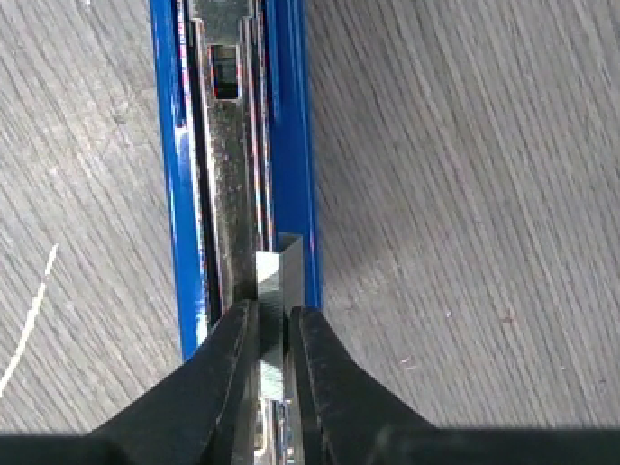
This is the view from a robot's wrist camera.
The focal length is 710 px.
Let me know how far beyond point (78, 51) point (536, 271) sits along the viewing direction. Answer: Depth difference is 2.4cm.
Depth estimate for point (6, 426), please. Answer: Depth: 18.9cm.
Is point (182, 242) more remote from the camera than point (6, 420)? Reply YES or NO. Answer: NO.
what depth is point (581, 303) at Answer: Around 18.4cm.
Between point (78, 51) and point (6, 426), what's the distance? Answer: The distance is about 10.4cm.
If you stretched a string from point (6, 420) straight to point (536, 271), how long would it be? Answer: I get 14.6cm.
